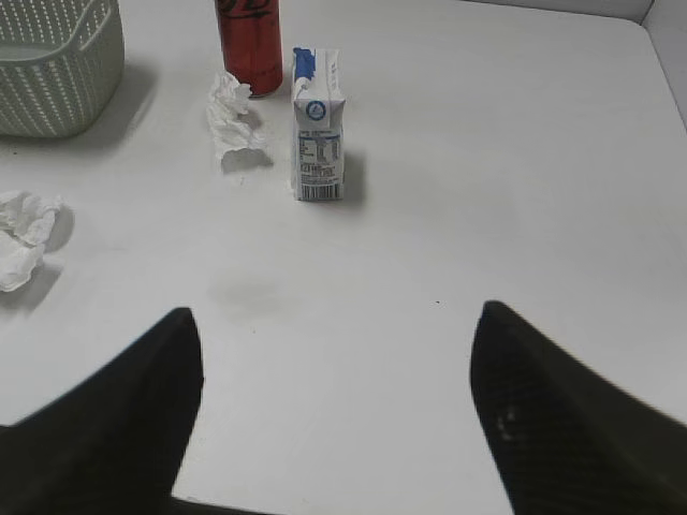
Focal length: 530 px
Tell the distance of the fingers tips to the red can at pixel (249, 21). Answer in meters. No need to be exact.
0.42 meters.
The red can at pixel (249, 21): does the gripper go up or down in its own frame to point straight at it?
Up.
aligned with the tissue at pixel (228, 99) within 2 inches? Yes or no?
No.
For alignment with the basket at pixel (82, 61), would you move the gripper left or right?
Left.
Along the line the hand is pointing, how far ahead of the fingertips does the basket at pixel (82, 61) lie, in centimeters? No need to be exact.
36 centimeters.
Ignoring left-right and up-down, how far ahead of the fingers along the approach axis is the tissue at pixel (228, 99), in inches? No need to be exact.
15 inches.
